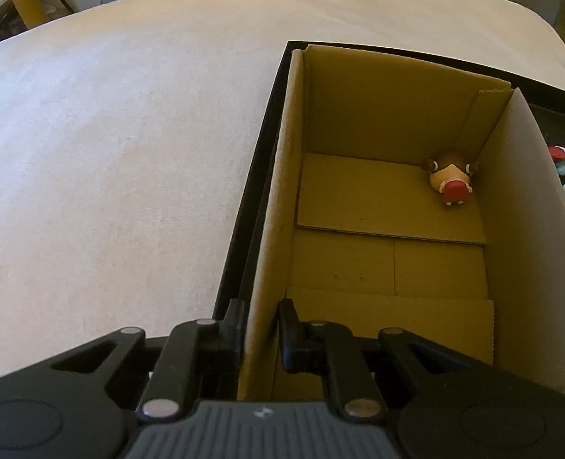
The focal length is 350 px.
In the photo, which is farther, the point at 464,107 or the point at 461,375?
the point at 464,107

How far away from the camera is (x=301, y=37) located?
1.154ft

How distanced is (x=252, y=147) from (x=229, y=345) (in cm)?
20.5

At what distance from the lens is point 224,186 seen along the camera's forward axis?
0.255 meters

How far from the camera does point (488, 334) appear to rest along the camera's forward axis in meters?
0.181

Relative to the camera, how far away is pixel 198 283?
21.8 cm

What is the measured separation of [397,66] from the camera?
0.591 feet

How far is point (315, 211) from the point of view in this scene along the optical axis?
0.227 m

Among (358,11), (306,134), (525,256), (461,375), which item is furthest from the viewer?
(358,11)

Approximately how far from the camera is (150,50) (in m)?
0.365

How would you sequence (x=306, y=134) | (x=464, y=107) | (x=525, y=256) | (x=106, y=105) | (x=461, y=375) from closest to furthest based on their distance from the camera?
(x=461, y=375) < (x=525, y=256) < (x=464, y=107) < (x=306, y=134) < (x=106, y=105)

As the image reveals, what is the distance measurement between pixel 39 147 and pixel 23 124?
7.7 centimetres

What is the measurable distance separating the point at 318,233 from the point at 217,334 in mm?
135

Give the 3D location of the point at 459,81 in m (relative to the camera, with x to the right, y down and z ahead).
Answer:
(0.110, -0.090, 0.178)

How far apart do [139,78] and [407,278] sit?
337 millimetres

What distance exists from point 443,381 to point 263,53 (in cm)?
35.7

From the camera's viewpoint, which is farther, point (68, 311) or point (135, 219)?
point (135, 219)

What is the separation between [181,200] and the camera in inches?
9.90

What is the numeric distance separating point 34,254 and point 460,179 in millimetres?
336

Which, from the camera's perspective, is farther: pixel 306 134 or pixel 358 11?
pixel 358 11

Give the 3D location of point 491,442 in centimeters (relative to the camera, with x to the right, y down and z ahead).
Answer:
(3.8, 3.8, 4.5)

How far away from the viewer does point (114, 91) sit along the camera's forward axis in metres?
0.332

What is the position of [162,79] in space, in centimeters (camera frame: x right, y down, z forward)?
(-12.7, -16.1, 33.0)
